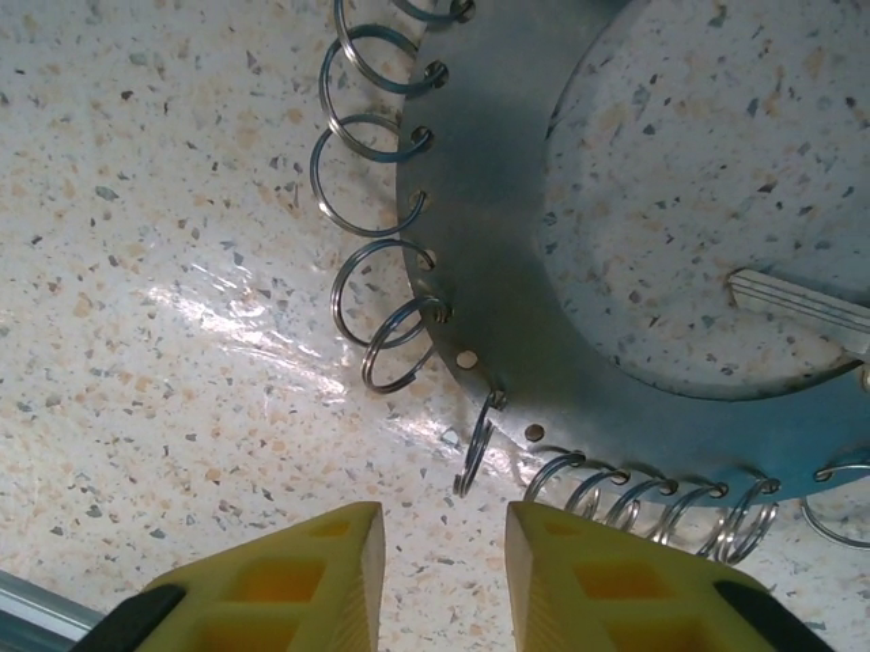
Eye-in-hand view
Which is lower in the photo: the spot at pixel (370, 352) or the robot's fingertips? The robot's fingertips are lower in the photo.
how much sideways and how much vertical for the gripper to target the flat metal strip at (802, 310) I'd say 0.074 m right and 0.028 m up.
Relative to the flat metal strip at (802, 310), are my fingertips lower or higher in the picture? The fingertips are lower in the picture.
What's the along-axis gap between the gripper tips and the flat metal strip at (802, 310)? 0.031 m ahead.
